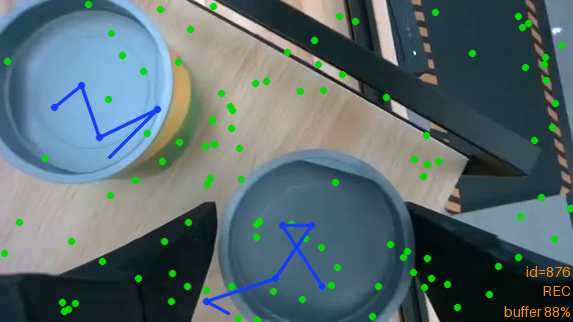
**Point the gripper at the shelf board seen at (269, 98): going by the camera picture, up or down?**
Up

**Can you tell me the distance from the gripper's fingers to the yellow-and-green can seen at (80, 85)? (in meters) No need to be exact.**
About 0.10 m

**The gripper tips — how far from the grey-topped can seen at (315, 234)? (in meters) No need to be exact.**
About 0.01 m

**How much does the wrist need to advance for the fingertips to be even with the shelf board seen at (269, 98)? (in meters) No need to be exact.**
About 0.04 m

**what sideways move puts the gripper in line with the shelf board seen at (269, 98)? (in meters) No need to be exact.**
0.02 m left

